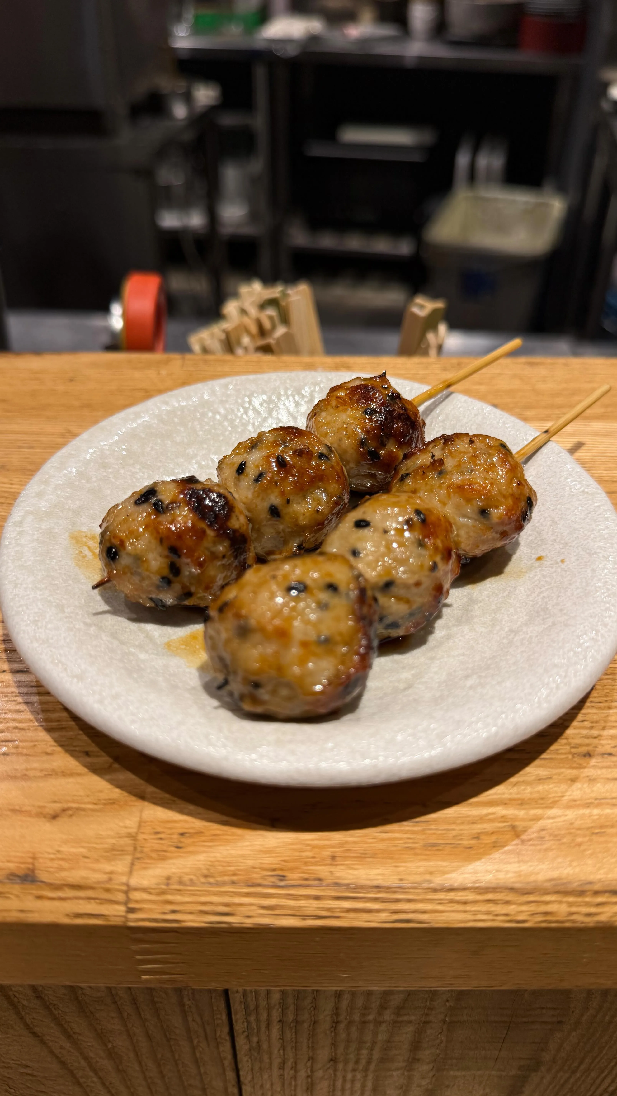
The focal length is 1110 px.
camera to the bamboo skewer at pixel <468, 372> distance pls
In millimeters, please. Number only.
367
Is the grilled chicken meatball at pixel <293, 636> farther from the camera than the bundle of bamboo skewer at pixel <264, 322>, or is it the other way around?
bundle of bamboo skewer
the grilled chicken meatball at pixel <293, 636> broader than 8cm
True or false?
false
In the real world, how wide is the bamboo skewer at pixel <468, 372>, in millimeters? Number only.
4
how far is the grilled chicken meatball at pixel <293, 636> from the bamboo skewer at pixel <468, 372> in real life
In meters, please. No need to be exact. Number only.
0.13
